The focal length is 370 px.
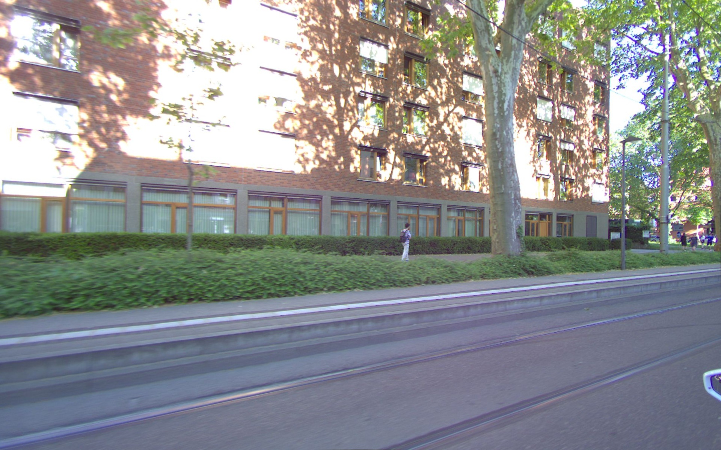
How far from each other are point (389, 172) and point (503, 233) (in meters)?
12.3

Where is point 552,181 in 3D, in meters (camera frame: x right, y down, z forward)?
(15.83, -3.71, 30.98)

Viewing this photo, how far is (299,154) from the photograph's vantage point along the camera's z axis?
19.4 metres

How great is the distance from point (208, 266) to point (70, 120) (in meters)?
12.6

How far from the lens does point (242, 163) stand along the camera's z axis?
17942 millimetres

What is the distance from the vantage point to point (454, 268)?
9.17 metres

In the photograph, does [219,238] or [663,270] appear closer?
[663,270]

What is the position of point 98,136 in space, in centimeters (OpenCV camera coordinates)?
(-1074, -355, 1502)

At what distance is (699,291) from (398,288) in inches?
328

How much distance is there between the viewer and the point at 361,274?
797 cm

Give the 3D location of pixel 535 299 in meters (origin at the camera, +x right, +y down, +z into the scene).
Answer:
(3.30, 1.32, 7.06)

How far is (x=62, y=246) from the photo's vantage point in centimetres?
1287

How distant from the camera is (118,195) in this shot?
15.8m

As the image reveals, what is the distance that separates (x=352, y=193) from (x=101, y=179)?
38.5 ft

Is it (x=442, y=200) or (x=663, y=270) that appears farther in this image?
(x=442, y=200)

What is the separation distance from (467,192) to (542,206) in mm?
8692

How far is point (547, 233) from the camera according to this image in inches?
1103

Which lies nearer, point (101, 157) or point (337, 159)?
point (101, 157)

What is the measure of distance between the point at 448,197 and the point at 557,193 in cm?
1267

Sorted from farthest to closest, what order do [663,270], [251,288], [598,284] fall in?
1. [663,270]
2. [598,284]
3. [251,288]

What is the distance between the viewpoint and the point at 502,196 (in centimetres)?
1087

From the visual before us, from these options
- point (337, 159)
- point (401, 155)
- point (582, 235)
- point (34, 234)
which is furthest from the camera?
point (582, 235)

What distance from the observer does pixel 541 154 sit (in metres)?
30.4
